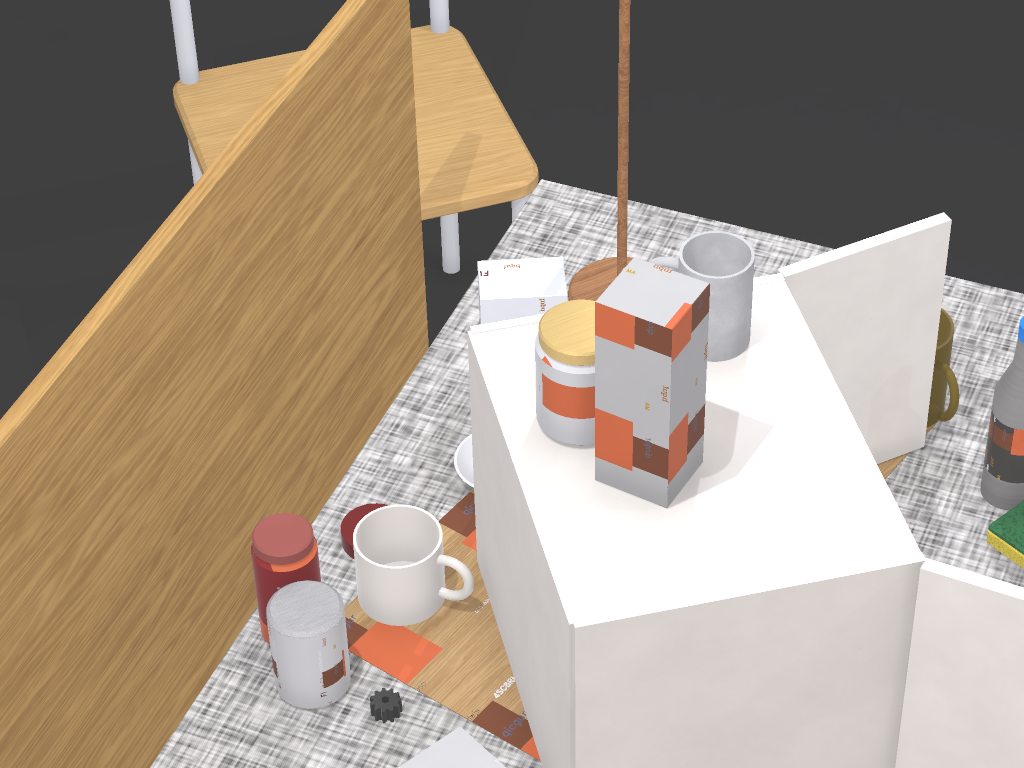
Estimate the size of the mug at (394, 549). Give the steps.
Physical size ≈ 12.0 cm
Endpoints: (374, 510), (430, 616)
Size in the image = √((430 − 374)² + (616 − 510)²) = 120 px
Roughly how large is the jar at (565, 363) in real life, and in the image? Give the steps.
Physical size ≈ 12.5 cm
Endpoints: (565, 302), (565, 442)
Size in the image = 442 − 302 = 140 px
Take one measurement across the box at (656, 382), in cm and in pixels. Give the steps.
Physical size ≈ 9.6 cm
Endpoints: (595, 380), (705, 384)
Size in the image = √((705 − 595)² + (384 − 380)²) = 110 px
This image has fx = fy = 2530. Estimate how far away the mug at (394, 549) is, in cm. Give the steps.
Depth = focal length × physical size ÷ size in the image = 2530 × 12.0 ÷ 120 = 253.0 cm
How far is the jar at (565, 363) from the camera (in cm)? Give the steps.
Depth = focal length × physical size ÷ size in the image = 2530 × 12.5 ÷ 140 = 225.9 cm
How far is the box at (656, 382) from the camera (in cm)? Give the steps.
Depth = focal length × physical size ÷ size in the image = 2530 × 9.6 ÷ 110 = 220.8 cm
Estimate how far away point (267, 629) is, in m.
2.487
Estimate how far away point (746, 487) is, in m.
2.217
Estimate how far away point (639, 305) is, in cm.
208.3
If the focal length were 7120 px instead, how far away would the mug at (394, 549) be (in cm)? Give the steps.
Depth = focal length × physical size ÷ size in the image = 7120 × 12.0 ÷ 120 = 712.0 cm
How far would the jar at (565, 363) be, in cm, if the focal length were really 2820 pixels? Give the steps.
Depth = focal length × physical size ÷ size in the image = 2820 × 12.5 ÷ 140 = 251.8 cm
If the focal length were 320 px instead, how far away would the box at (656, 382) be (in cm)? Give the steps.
Depth = focal length × physical size ÷ size in the image = 320 × 9.6 ÷ 110 = 27.9 cm
